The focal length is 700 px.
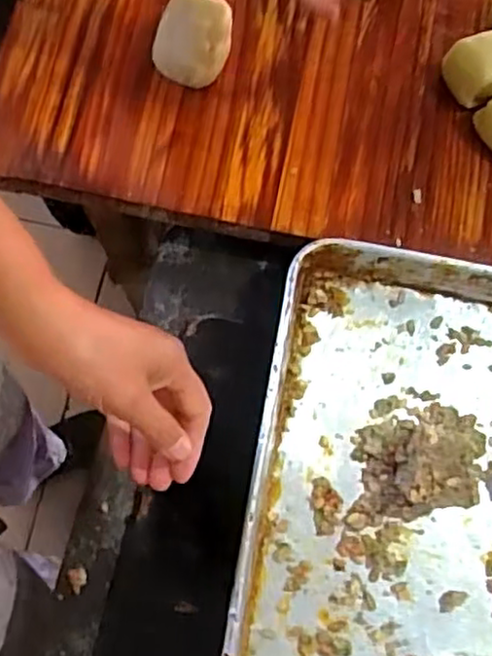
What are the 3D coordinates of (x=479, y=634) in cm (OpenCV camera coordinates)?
(17.6, 23.0, 51.6)

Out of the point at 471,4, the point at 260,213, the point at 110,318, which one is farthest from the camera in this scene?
the point at 471,4

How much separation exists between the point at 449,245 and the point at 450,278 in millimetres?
26

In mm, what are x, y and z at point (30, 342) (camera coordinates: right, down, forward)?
(-112, 7, 366)

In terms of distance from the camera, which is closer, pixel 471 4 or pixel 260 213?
pixel 260 213

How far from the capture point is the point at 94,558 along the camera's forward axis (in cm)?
54.5

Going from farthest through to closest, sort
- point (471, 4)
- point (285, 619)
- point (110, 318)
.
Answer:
point (471, 4) > point (285, 619) > point (110, 318)

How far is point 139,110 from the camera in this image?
59.5 centimetres

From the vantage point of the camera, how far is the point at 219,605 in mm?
513

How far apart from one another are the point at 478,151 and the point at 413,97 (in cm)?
7.2

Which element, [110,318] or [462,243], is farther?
[462,243]

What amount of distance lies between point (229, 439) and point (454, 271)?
22.4 cm

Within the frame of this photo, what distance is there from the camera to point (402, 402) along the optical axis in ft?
1.82

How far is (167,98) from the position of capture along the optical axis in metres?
0.60

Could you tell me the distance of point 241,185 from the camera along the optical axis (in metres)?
0.56

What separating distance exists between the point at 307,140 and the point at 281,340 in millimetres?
174

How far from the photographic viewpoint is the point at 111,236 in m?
0.88

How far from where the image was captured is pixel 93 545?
21.53 inches

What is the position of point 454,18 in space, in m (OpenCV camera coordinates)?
(0.187, -0.276, 0.620)

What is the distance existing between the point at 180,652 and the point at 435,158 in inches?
17.19

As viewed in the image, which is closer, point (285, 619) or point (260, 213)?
point (285, 619)

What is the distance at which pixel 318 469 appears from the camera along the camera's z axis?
21.38 inches

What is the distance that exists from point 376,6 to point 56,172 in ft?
1.04
